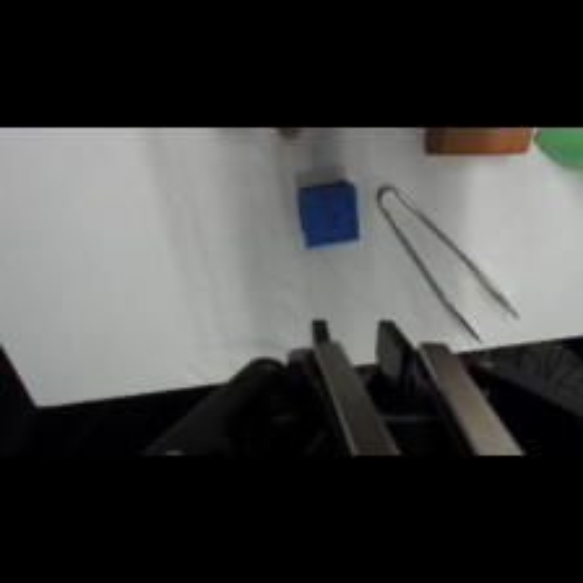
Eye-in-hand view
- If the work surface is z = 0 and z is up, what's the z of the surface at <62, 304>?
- 0.0cm
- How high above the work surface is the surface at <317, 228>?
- 5.0cm
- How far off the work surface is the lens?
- 37.5cm
